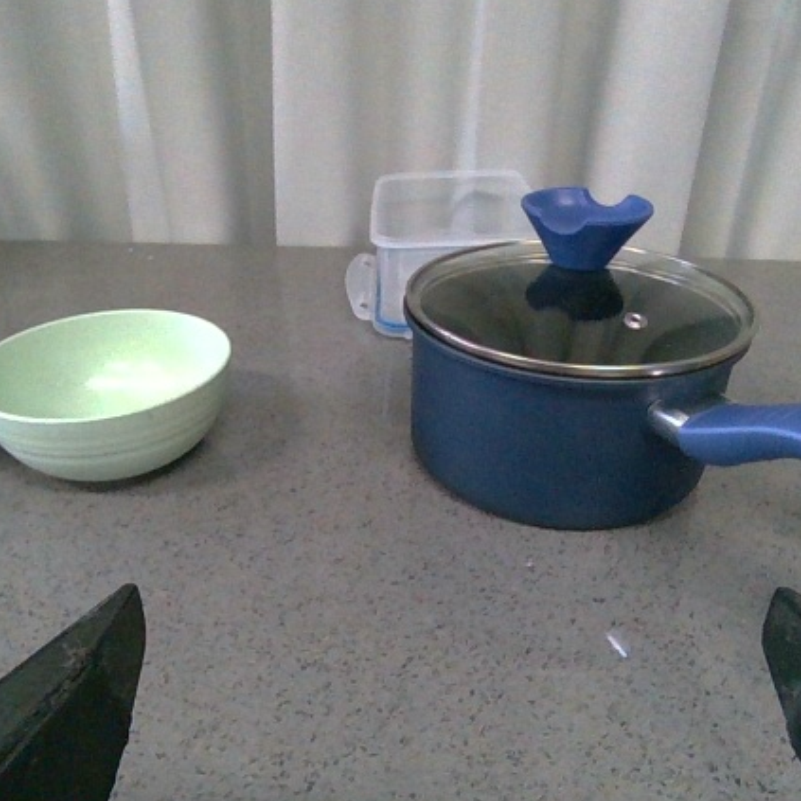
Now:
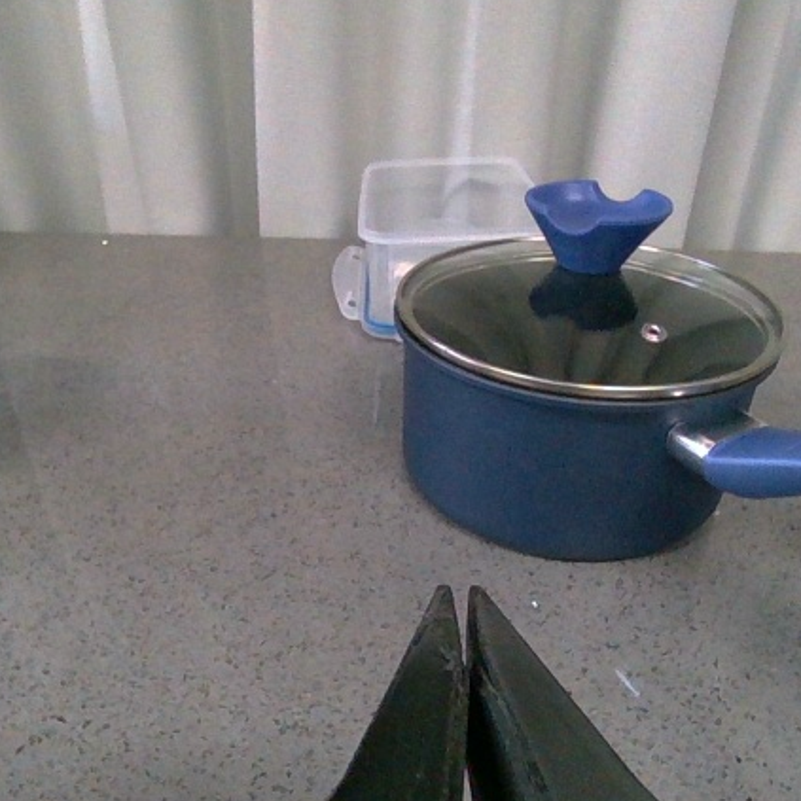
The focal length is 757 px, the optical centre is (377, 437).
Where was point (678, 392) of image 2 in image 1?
[657, 372]
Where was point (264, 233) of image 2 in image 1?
[280, 242]
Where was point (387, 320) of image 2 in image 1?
[397, 320]
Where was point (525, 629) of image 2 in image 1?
[520, 586]
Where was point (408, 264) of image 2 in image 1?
[416, 265]
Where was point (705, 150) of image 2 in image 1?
[698, 163]
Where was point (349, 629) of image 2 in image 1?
[362, 585]
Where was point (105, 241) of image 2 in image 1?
[130, 249]
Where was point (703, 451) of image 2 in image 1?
[678, 423]
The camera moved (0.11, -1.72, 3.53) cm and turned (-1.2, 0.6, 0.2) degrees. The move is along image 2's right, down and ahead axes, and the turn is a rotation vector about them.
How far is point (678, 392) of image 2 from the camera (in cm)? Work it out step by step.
Same point in image 1: (657, 372)
Lens distortion: small
Corrected for the turn = (657, 372) rotated by (1.2, -0.6, -0.2) degrees = (648, 355)
Shift in y = 355 − 392 = -37 px
Pixels from centre = 355 − 437 = -82 px
Depth = (focal length × move down − pixels from centre × move ahead) ÷ shift = (757 × (-1.72) − (-82) × 3.53) ÷ (-37) = (-1302.04 − (-289.46)) ÷ (-37) = -1012.58 ÷ (-37) = 27.4 cm
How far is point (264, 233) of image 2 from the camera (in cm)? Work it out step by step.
Same point in image 1: (280, 242)
Lens distortion: small
Corrected for the turn = (280, 242) rotated by (1.2, -0.6, -0.2) degrees = (271, 225)
Shift in y = 225 − 233 = -8 px, too small to triangulate
Estimated depth ≈ 71.6 cm
